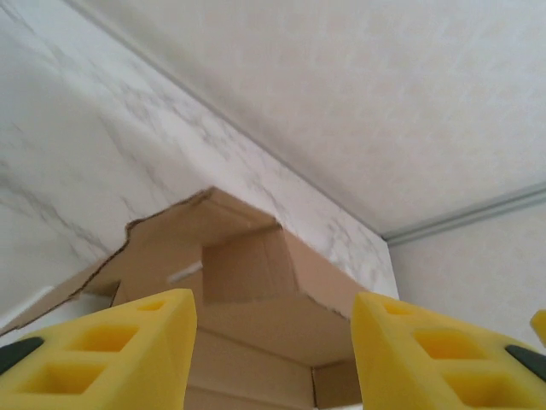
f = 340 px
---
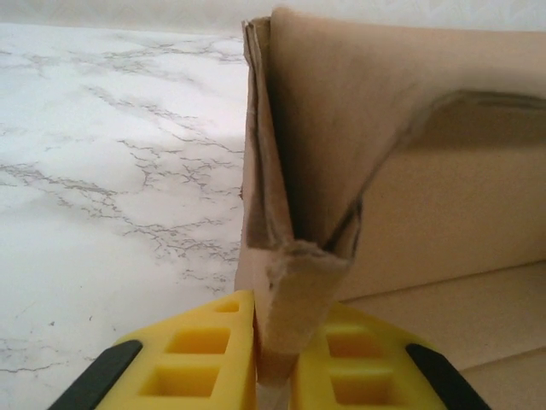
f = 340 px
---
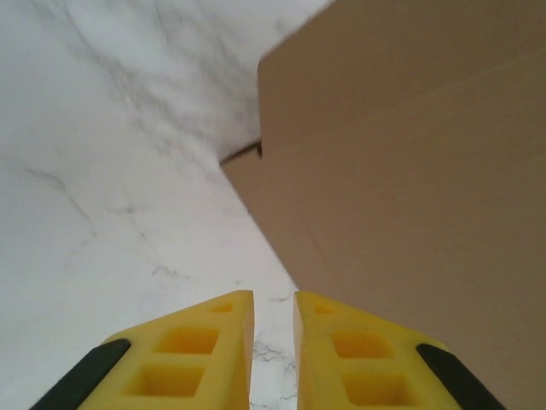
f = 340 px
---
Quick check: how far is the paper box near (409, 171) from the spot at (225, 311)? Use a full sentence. Between the paper box near (409, 171) and the spot at (225, 311), the distance is 3.5 in.
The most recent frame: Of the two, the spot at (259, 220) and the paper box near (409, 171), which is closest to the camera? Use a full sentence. In the comparison between the spot at (259, 220) and the paper box near (409, 171), the closer to the camera is the paper box near (409, 171).
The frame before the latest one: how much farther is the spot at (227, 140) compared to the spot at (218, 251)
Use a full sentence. How much farther the spot at (227, 140) is than the spot at (218, 251) from the camera: 2.6 in.
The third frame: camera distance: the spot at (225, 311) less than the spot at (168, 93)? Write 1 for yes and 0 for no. 1
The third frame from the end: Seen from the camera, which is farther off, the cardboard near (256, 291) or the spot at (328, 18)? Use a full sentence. Between the spot at (328, 18) and the cardboard near (256, 291), the one that lies farther from the camera is the spot at (328, 18).
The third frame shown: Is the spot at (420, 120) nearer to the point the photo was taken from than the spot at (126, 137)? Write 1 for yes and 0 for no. 1
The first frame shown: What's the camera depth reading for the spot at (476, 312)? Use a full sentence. From the lens, the spot at (476, 312) is about 28.9 in away.
